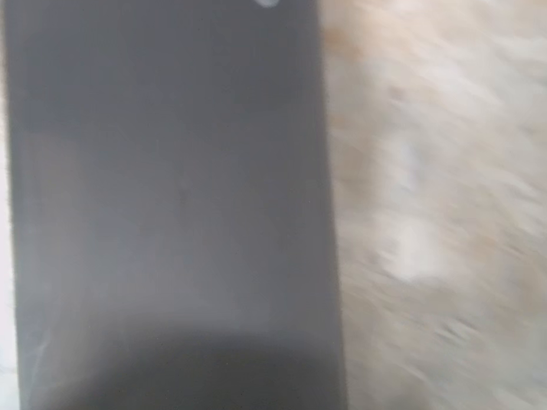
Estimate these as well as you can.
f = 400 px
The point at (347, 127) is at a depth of 11 cm.
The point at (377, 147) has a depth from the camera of 11 cm.
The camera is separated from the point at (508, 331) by 10 cm.
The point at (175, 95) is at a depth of 9 cm.
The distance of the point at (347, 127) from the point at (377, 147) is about 1 cm.
